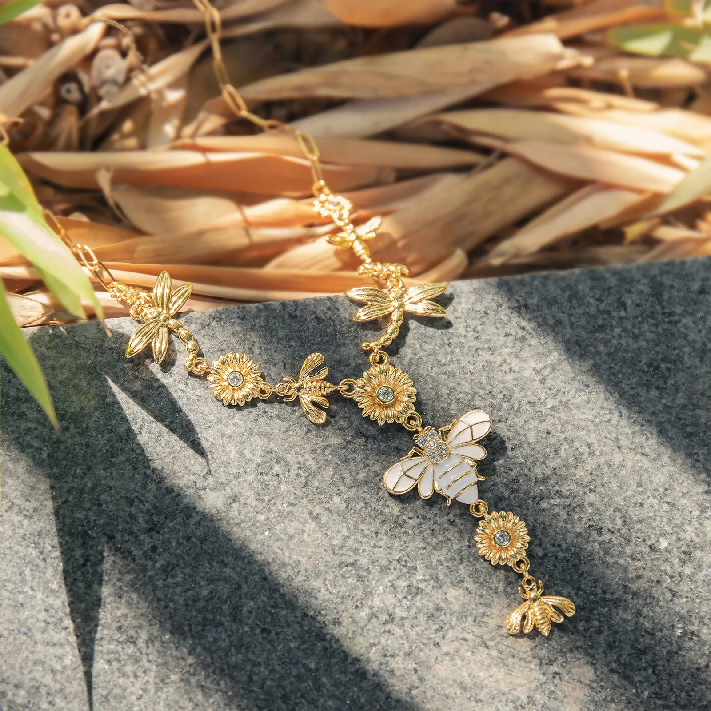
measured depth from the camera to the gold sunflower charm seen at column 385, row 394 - 228 mm
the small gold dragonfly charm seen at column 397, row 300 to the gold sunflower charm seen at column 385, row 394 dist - 24 mm
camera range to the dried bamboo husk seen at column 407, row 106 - 269 mm
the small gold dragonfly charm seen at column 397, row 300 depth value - 238 mm
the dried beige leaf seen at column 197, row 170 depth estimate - 256 mm
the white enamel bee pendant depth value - 225 mm
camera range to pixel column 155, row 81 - 264 mm
